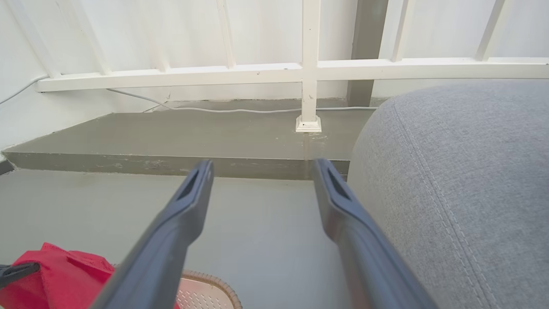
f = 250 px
How far back from the lens is the raised concrete step at (182,137)?
Options: 72.5 cm | 35.7 cm
72.5 cm
What's the camera's distance to the spot at pixel (278,27)?
Options: 78.0 cm | 142.9 cm | 42.6 cm
78.0 cm
Along the viewing direction, how far away is the big grey woven sofa cushion at (477,194)?
Options: 6.1 cm | 11.1 cm | 20.1 cm
20.1 cm
If you measured straight from the spot at pixel (507,156) to the big grey woven sofa cushion at (477,194) with a ruler, what would you get?
Options: 4.8 cm | 10.1 cm | 2.3 cm | 1.1 cm
4.8 cm
what depth is the spot at pixel (507,156) at
Options: 70.4 cm | 38.9 cm | 21.5 cm
21.5 cm
Depth comparison between the spot at pixel (121,161) and the spot at pixel (186,285): which is farther?
Options: the spot at pixel (121,161) | the spot at pixel (186,285)
the spot at pixel (121,161)
